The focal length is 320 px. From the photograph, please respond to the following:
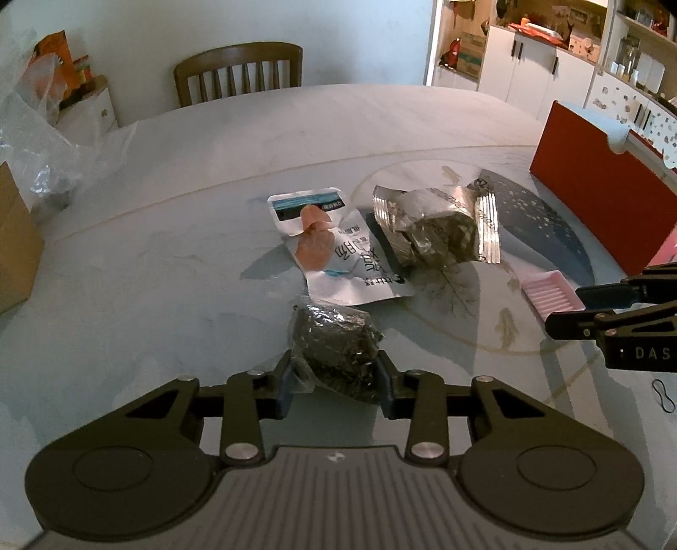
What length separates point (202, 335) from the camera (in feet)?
0.543

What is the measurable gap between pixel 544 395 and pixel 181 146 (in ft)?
1.381

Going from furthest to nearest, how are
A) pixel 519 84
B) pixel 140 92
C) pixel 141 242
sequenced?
pixel 519 84, pixel 140 92, pixel 141 242

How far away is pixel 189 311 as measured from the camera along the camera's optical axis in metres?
0.175

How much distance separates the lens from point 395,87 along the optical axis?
503mm

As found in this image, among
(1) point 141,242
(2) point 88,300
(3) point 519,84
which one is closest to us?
(2) point 88,300

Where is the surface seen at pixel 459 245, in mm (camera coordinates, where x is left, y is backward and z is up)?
(-73, -183, 22)

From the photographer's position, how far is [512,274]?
207 millimetres

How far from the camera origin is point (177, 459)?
0.052 metres

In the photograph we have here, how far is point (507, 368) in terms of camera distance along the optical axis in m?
0.160

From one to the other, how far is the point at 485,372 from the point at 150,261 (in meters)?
0.234

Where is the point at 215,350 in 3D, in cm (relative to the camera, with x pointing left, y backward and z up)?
(6.8, -16.0, -3.8)

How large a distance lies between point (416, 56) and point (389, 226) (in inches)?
50.83

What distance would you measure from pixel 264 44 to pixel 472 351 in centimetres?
109.5

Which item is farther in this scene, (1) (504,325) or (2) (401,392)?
(1) (504,325)

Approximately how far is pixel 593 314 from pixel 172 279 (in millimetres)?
266

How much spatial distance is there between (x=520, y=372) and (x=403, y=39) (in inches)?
52.78

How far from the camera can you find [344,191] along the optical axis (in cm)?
26.0

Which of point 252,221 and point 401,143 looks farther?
point 401,143

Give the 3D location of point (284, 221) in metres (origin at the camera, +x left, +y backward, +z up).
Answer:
(0.039, -0.213, 0.042)

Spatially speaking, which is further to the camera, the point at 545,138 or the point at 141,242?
the point at 545,138

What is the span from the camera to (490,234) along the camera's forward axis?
0.182 meters

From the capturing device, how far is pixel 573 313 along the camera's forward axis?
151 millimetres
